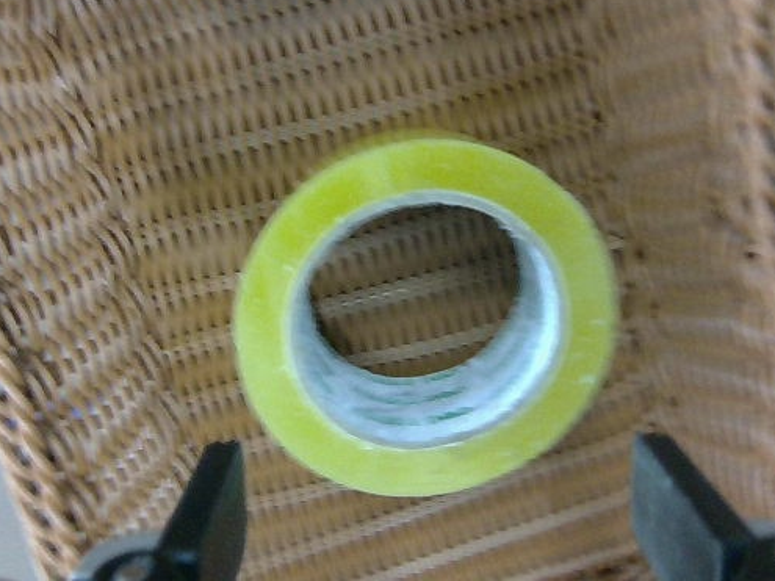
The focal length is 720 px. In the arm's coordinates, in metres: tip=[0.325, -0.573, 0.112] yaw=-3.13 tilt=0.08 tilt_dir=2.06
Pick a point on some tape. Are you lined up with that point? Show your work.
Tape: pixel (446, 431)
Going straight down, the gripper lands at: (400, 319)
Offset right in the image ~ 0.011 m
Offset up in the image ~ -0.020 m
Image right, in the arm's axes = (cos(yaw), sin(yaw)) = (cos(-3.13), sin(-3.13)) = (-1.000, -0.012)
Image up, in the arm's axes = (-sin(yaw), cos(yaw)) = (0.012, -1.000)
Move = offset right * image right + offset up * image up = 0.011 * (-1.000, -0.012) + (-0.020) * (0.012, -1.000) = (-0.011, 0.020) m
New position = tip + move = (0.325, -0.573) + (-0.011, 0.020) = (0.314, -0.553) m
Distance to move = sqrt((-0.011)**2 + 0.020**2) = 0.023 m
Lined up (within 0.02 m)? 0.023 >= 0.02, so no
